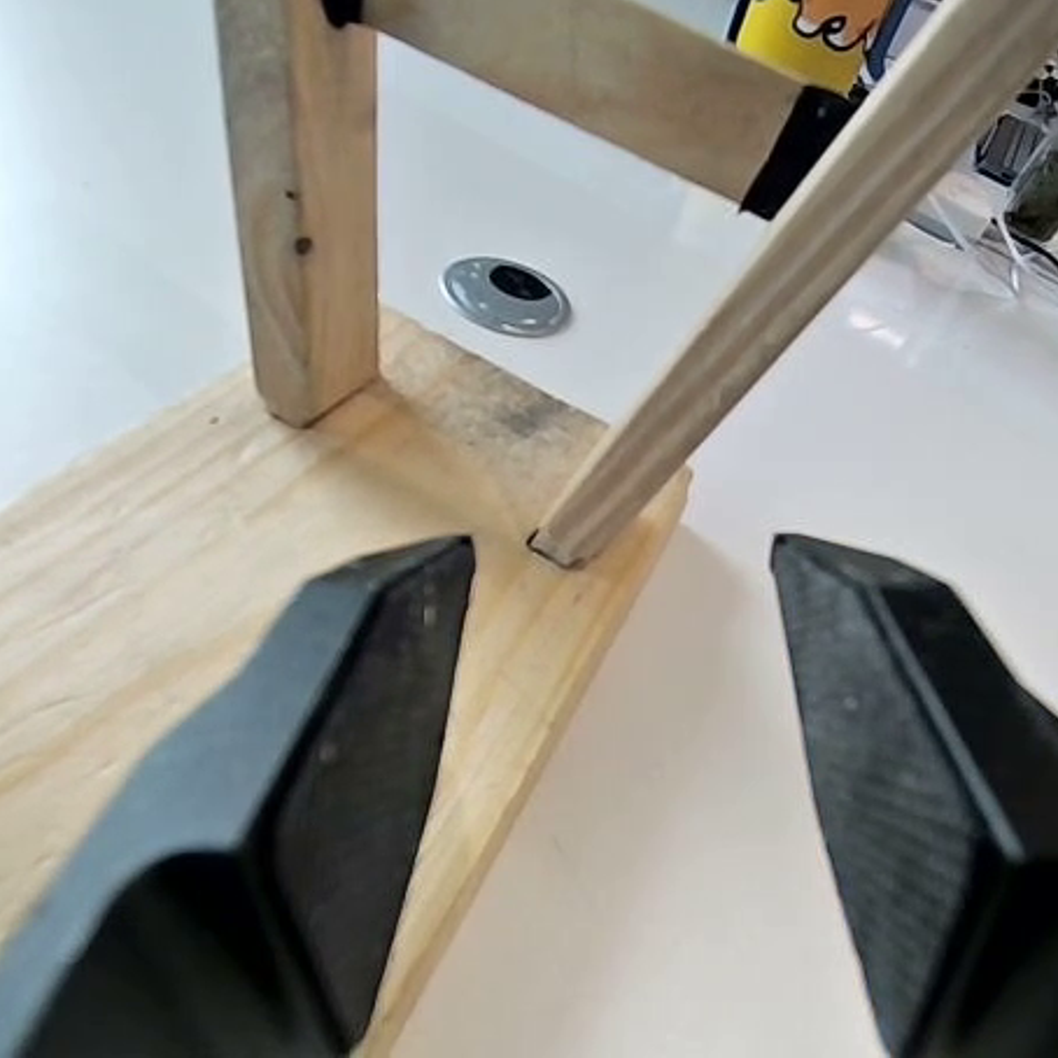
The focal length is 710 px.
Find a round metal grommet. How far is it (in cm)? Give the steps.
Location: (502, 294)
Edges: (443, 276), (569, 318)
Apparent size = sqrt((569 - 443)^2 + (318 - 276)^2) = 133 px
Actual size: about 5.9 cm
Distance = focal length * actual size / apparent size = 710 * 5.9 / 133 = 31.5 cm
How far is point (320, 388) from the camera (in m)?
0.20
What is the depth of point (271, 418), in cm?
20.0
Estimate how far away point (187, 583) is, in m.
0.16
